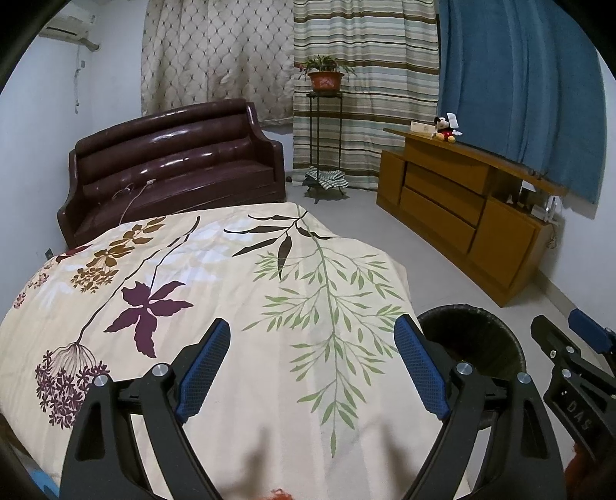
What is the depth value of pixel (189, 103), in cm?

About 172.8 centimeters.

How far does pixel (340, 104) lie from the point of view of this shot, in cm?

Pixel (340, 104) sits about 173.5 centimeters away.

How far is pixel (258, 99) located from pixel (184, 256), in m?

Close to 2.324 meters.

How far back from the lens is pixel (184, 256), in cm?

Roughly 33.7 centimeters from the viewpoint.

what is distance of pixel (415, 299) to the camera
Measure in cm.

It's about 108.2 centimeters away.

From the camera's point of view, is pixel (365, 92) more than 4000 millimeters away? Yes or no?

no

